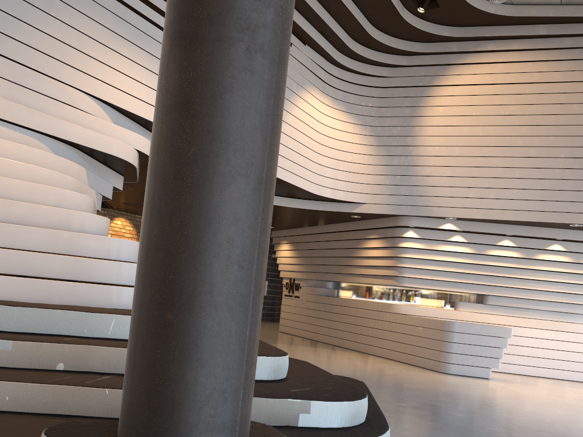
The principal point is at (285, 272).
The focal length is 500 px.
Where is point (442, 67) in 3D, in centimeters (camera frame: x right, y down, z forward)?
(278, -363, 890)

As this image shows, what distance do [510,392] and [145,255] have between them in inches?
286

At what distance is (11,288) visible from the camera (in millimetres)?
3335

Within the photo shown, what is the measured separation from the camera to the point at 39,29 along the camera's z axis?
4.46 m

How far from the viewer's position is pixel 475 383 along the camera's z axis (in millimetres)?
7841

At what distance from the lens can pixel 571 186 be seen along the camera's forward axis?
8.16m

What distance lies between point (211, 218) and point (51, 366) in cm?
214

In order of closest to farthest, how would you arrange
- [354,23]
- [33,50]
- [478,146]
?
[33,50] → [354,23] → [478,146]

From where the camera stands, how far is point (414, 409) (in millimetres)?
5528

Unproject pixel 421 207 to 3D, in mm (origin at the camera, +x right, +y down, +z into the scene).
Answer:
(2409, -1149, 8897)

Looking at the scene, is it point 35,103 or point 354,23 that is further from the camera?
point 354,23

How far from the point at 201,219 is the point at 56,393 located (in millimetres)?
1883

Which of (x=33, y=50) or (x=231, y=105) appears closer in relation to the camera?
(x=231, y=105)

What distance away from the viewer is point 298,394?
306cm

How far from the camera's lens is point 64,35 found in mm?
4661

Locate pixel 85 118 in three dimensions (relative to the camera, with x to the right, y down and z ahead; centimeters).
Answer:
(-196, -151, 492)

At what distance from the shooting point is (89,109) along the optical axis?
16.3 feet

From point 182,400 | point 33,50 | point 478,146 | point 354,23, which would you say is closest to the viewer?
point 182,400

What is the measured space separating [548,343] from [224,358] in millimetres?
9681

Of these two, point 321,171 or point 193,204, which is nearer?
point 193,204

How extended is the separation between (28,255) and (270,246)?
422 inches

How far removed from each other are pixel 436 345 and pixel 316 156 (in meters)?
3.93

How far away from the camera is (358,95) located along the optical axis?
9256 mm
